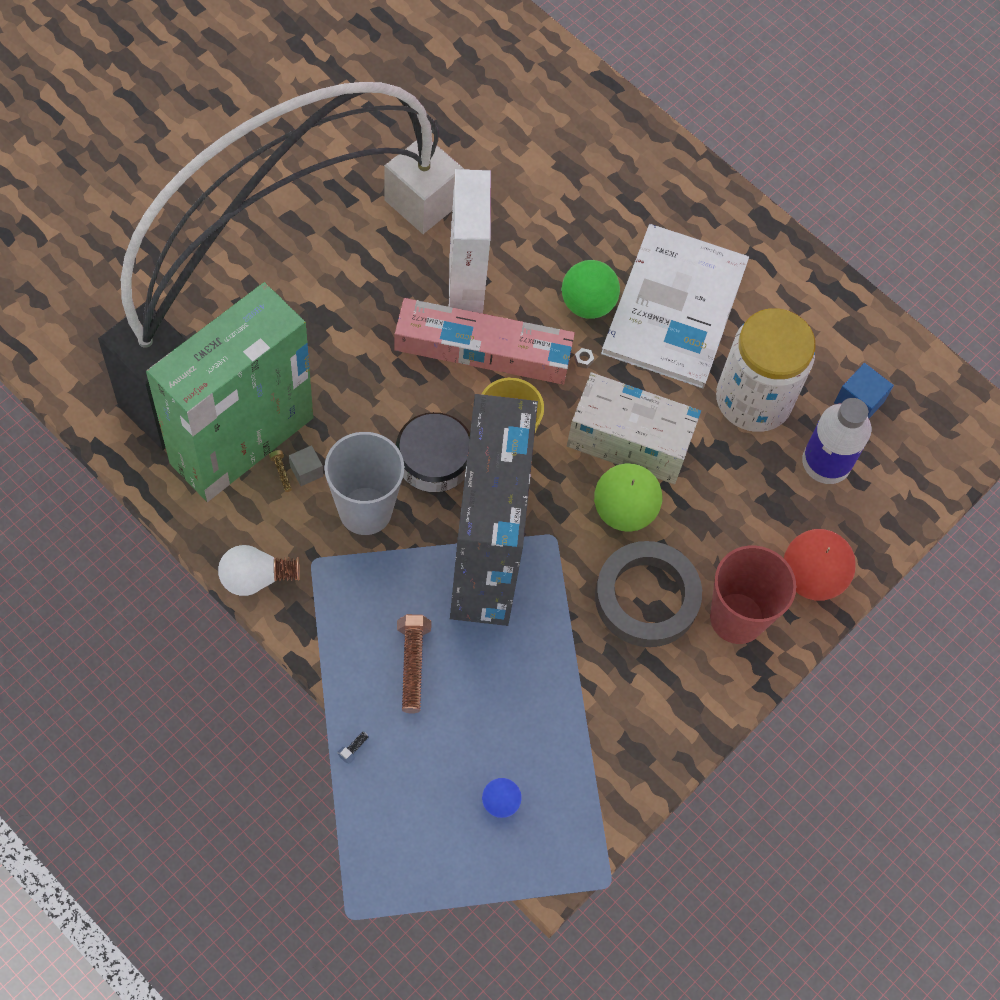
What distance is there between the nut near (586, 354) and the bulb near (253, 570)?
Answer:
0.47 m.
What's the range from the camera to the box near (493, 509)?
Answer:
1.68 m.
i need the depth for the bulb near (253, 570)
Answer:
1.82 m.
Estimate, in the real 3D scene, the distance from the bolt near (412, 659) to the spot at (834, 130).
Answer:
1.71 m.
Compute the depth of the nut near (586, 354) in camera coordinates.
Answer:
2.00 m.
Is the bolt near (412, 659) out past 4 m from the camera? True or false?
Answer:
False.
